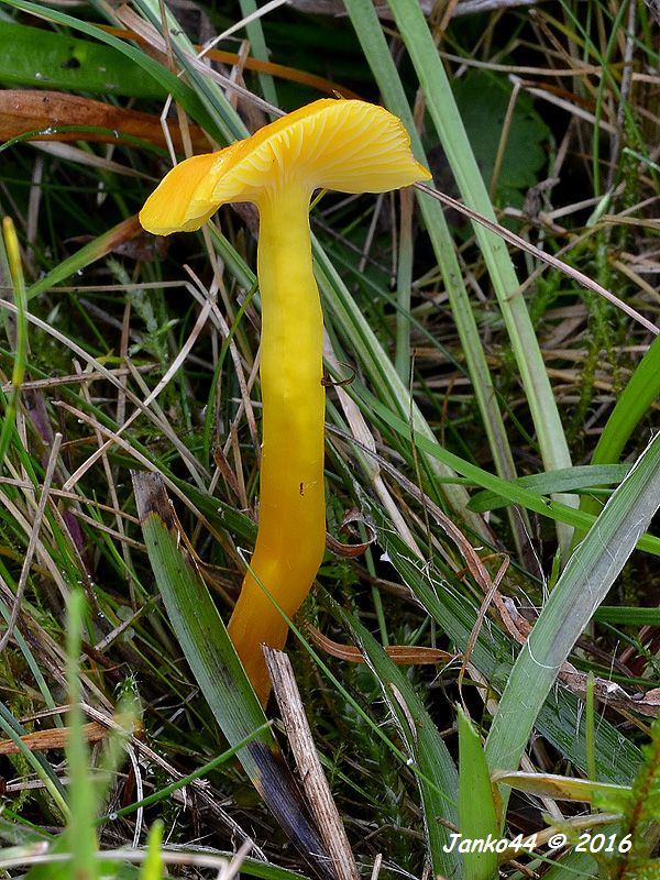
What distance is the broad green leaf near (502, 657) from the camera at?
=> The camera depth at the broad green leaf near (502, 657) is 15.7 cm.
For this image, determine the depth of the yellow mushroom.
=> Looking through the camera, the yellow mushroom is about 14.9 cm away.
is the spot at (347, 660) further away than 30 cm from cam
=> no
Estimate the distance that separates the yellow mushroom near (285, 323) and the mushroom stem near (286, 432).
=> The straight-line distance between the yellow mushroom near (285, 323) and the mushroom stem near (286, 432) is 1.2 cm.
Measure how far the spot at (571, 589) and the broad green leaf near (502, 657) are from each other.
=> From the spot at (571, 589) to the broad green leaf near (502, 657) it is 1.6 cm.
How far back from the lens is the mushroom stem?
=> Looking through the camera, the mushroom stem is about 15.2 cm away.
